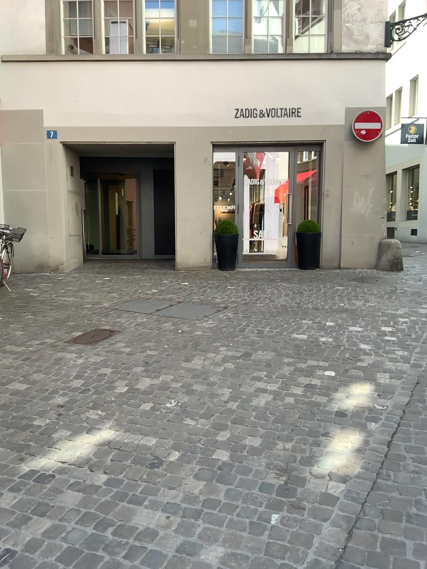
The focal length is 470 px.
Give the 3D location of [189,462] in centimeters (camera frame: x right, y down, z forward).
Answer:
(-13, 95, 250)

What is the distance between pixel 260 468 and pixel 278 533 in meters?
0.47

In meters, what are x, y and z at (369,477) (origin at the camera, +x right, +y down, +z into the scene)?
(0.76, 0.96, 2.33)

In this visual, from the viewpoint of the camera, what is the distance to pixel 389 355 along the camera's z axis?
405 cm

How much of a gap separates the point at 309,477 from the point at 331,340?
230 centimetres

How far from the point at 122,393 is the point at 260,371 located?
109 cm

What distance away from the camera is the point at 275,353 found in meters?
4.18

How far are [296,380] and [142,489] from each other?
64.3 inches

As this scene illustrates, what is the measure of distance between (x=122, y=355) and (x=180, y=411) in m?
1.25

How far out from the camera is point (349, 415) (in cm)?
300

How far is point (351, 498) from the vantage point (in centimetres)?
218

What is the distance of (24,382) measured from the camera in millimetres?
3627

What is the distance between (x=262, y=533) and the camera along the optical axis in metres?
1.97

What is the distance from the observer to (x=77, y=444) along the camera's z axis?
2.70 meters

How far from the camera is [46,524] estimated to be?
2055 mm

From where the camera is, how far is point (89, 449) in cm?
265

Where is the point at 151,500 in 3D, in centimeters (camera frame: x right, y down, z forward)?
(-29, 101, 220)
